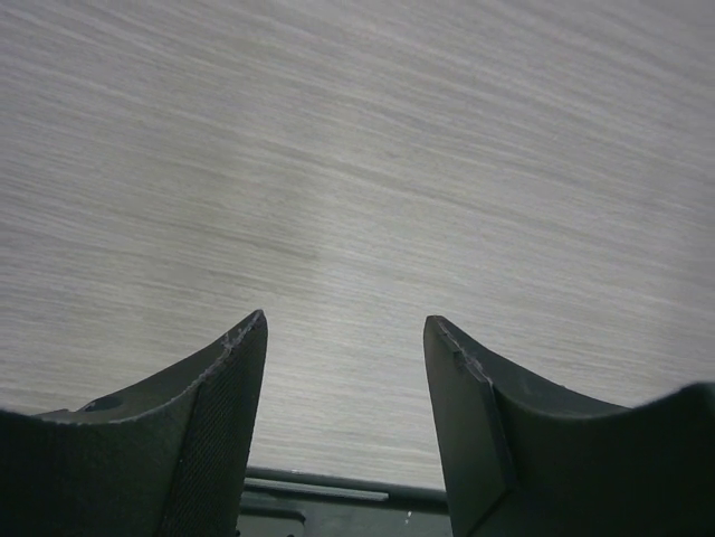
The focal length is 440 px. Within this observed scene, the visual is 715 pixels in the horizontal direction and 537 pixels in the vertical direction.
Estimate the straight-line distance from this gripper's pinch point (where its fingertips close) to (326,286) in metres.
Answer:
0.17

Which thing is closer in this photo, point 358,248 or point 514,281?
point 358,248

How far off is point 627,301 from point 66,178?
0.44m

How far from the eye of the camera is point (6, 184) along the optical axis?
267 mm

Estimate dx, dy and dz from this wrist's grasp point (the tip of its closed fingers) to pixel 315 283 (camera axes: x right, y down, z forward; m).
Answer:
(-0.027, -0.009, 0.167)

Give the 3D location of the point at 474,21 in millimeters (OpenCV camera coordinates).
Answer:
(85, -183, 320)

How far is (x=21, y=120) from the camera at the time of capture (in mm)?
265

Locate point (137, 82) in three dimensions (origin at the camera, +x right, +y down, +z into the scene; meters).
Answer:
(-0.140, -0.120, 0.276)

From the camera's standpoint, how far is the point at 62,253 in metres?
0.28

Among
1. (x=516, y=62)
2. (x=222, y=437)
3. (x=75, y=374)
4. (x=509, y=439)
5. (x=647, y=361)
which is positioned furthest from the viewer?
(x=647, y=361)

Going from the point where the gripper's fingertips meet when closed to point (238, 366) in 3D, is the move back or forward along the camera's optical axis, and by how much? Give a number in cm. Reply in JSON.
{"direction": "back", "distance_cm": 3.7}

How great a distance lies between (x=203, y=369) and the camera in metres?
0.10

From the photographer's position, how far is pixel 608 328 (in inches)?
14.80

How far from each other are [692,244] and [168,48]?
0.45 meters

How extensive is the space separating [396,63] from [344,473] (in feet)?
1.01

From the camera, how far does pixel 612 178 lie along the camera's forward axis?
36.0cm

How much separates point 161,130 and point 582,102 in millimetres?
316

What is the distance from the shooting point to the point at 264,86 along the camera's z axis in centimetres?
29.4

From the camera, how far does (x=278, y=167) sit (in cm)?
30.2

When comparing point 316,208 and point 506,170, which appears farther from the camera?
point 506,170

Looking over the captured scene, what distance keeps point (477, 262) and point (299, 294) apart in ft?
0.46

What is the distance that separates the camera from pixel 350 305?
32.4cm

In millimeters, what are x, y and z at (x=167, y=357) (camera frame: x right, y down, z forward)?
(-131, 59, 299)

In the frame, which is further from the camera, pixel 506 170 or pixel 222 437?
pixel 506 170

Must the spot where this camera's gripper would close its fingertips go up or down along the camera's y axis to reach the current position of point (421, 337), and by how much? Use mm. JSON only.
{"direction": "down", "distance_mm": 33}

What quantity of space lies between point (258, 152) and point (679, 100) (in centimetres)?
35.2

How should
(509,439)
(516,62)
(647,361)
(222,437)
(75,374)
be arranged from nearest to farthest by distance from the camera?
(509,439) < (222,437) < (75,374) < (516,62) < (647,361)
